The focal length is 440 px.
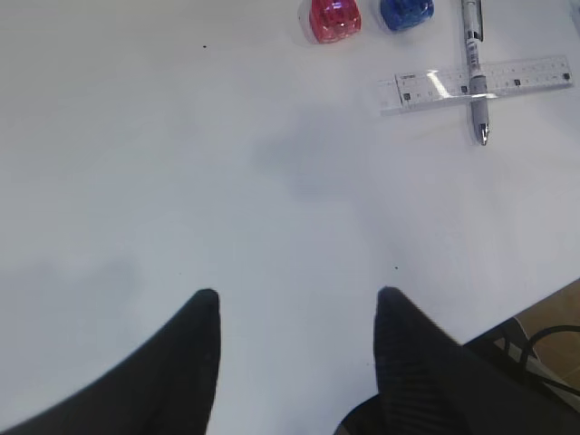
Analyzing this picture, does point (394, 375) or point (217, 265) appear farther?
point (217, 265)

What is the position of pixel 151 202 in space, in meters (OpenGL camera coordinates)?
(-0.101, 0.000, -0.325)

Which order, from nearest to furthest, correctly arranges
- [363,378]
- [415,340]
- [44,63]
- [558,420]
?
[558,420] → [415,340] → [363,378] → [44,63]

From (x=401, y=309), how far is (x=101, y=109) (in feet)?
0.988

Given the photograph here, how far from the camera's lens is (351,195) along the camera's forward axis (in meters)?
0.338

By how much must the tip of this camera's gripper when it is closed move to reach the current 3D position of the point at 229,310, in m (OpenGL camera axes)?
(-0.045, -0.044, -0.193)

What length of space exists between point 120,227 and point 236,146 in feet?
0.336

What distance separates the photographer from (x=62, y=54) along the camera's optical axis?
13.46 inches

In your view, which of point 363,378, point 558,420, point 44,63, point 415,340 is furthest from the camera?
point 44,63

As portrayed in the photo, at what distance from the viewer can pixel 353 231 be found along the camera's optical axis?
33.2 cm

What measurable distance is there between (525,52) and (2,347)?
0.452 metres

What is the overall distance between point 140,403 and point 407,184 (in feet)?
0.985

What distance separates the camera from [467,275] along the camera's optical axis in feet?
1.093

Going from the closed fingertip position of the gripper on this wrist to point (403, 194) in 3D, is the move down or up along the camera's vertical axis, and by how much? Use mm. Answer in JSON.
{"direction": "up", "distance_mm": 38}

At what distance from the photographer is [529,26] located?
0.381 meters

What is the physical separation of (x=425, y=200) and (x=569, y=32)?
0.202 m

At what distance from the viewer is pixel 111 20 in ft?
1.152

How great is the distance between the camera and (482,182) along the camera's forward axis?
1.144 feet

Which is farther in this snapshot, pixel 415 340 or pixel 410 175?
pixel 410 175

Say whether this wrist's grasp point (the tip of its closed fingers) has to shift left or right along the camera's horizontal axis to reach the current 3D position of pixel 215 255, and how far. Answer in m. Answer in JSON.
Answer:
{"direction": "left", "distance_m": 0.056}

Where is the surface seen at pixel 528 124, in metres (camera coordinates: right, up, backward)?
(0.192, 0.063, -0.362)

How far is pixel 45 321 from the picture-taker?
0.303 metres

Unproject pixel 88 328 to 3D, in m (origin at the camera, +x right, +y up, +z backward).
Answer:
(-0.137, -0.085, -0.304)

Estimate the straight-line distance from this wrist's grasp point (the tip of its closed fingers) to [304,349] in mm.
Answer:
205

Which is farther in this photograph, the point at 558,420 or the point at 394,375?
the point at 394,375

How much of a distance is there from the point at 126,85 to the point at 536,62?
33.1 cm

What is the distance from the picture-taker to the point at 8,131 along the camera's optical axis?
12.86 inches
